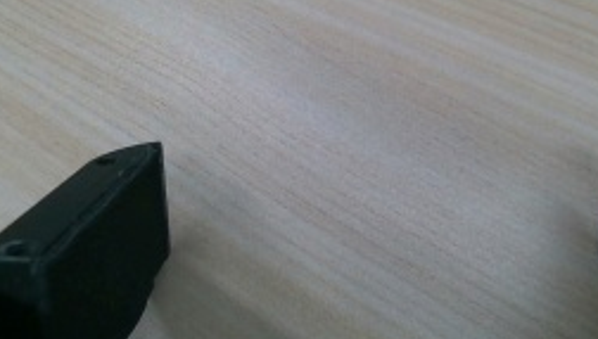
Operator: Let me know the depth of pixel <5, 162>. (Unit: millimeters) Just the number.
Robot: 117
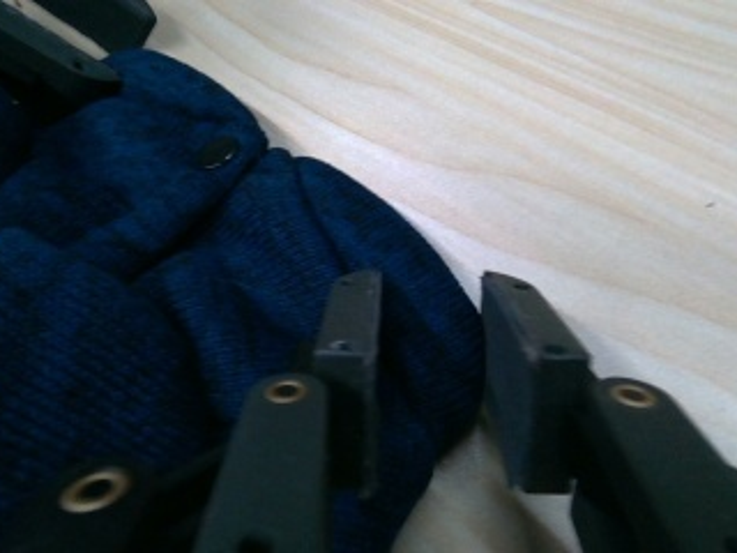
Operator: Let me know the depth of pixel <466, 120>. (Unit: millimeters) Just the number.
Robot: 146
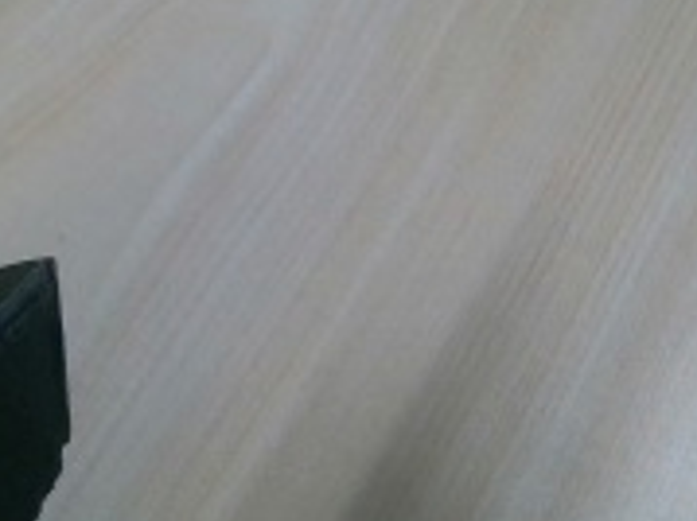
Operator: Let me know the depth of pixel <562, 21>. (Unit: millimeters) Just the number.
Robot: 194
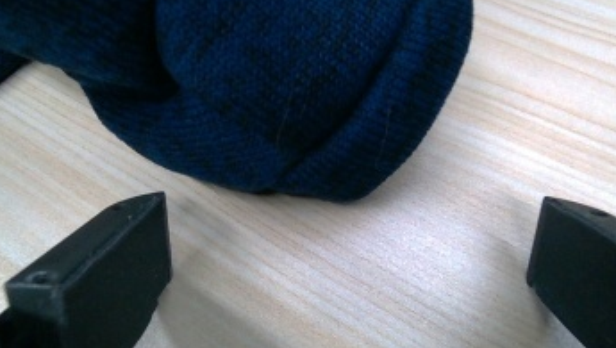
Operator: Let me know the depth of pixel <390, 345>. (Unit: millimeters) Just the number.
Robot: 93
